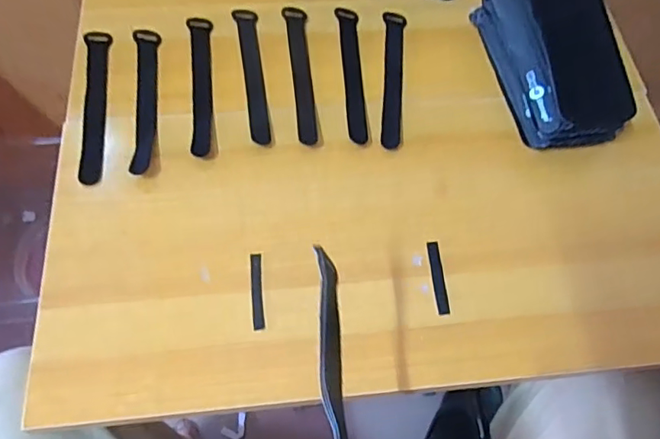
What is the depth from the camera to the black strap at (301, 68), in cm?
55.5
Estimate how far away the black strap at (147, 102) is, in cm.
53.0
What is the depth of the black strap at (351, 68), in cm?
56.2
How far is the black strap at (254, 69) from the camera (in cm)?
55.5
